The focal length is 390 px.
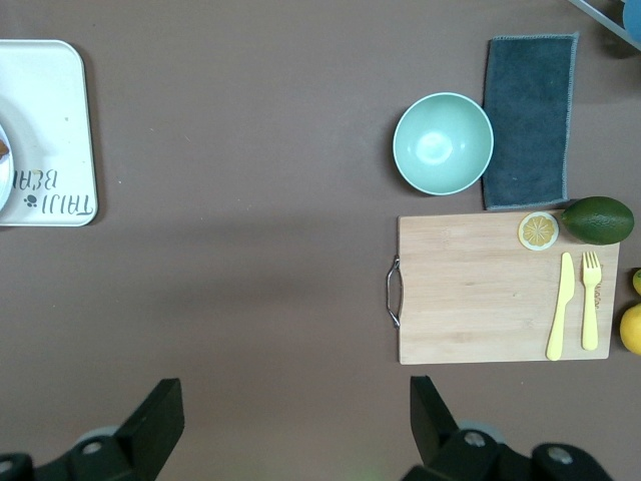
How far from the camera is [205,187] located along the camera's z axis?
1.907 ft

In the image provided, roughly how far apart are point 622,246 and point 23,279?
3.066 feet

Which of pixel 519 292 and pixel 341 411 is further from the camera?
pixel 341 411

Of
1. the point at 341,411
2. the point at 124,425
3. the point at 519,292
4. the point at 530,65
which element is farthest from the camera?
the point at 341,411

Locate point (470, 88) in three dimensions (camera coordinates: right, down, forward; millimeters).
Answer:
(210, -218, 548)

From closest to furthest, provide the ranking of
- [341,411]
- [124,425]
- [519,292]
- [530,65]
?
1. [124,425]
2. [530,65]
3. [519,292]
4. [341,411]

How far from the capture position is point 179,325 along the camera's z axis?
2.036 feet

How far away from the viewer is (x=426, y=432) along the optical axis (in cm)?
12.4

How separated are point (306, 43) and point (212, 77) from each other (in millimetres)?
142

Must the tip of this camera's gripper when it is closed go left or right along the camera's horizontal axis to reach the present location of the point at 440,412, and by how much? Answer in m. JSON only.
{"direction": "right", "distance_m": 0.047}

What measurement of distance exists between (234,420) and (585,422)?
581 millimetres

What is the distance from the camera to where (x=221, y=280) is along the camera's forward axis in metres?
0.606

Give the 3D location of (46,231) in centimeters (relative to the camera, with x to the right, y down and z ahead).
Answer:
(-43.1, -1.6, 59.8)

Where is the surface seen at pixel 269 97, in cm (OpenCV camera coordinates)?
(-7.6, -20.7, 55.6)

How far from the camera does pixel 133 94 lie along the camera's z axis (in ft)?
1.835

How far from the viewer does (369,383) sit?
2.069ft

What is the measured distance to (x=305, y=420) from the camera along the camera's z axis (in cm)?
64.5

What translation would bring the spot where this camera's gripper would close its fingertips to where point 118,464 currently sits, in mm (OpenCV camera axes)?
(-40, -5, -69)

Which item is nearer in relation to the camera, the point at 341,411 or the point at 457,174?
the point at 457,174

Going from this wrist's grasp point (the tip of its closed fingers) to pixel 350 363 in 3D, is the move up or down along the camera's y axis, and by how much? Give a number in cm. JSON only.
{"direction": "down", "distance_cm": 13.6}

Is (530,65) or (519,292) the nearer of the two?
(530,65)

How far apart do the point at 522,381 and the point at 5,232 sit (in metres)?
0.853

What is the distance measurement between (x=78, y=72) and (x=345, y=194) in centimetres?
42.2

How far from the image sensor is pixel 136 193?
0.585 m

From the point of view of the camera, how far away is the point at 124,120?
1.857 feet

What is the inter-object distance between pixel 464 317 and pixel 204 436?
47.4cm

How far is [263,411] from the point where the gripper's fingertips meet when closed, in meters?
0.536
